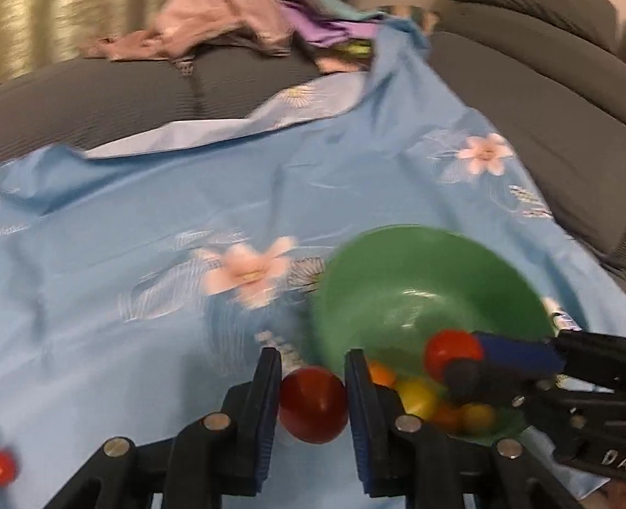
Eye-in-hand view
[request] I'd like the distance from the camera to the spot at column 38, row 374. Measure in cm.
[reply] Its depth is about 19.8 cm.
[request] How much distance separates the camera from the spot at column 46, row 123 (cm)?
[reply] The spot at column 46, row 123 sits about 34.9 cm away.
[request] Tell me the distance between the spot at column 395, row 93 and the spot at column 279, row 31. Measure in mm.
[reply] That's roughly 280 mm.
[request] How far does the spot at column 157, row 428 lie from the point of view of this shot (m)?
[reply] I'd estimate 0.209 m.
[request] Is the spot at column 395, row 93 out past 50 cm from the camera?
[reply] yes
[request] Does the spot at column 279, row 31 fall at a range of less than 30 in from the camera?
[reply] yes
